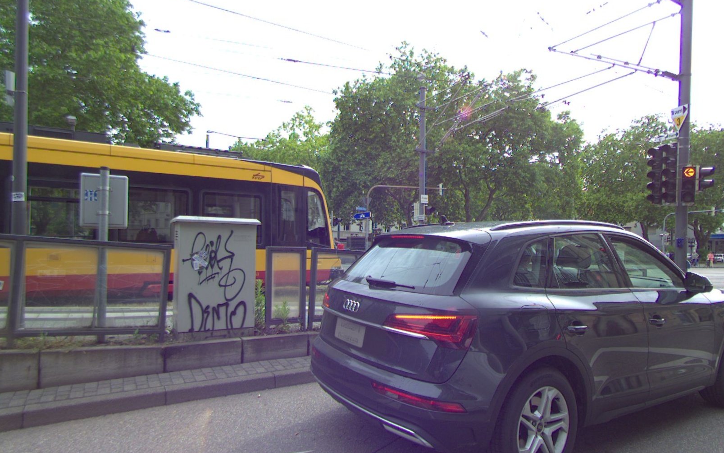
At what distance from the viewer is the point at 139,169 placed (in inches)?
376

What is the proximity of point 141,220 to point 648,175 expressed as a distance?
11.9 meters

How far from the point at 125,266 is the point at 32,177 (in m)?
2.34

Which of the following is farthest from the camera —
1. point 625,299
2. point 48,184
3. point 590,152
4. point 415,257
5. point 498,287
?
point 590,152

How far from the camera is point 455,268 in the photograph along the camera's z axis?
2.83 metres

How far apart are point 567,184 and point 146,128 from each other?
38222 millimetres

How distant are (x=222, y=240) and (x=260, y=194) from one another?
645 centimetres

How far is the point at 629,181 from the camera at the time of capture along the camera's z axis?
7363 centimetres

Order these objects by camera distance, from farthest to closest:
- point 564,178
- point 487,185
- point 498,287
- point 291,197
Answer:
point 487,185 > point 564,178 > point 291,197 > point 498,287

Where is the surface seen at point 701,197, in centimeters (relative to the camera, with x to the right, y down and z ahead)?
(4614, -374, 6071)

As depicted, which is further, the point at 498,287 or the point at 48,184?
the point at 48,184

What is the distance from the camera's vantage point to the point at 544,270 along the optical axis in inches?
118

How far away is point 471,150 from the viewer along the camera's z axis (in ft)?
120

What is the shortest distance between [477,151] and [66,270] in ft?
107

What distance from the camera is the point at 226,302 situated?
15.5 feet

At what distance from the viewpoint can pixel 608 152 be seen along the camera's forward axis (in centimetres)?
7112

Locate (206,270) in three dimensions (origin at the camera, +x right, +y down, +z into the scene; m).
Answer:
(-1.63, 0.44, 4.62)

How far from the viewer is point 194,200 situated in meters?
10.1

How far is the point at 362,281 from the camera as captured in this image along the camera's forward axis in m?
3.07

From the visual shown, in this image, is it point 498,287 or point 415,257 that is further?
point 415,257

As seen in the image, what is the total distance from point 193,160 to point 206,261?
6242mm

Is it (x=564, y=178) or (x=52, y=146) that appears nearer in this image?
(x=52, y=146)

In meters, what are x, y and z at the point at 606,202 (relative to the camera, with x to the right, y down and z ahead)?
(39.89, -3.70, 72.66)
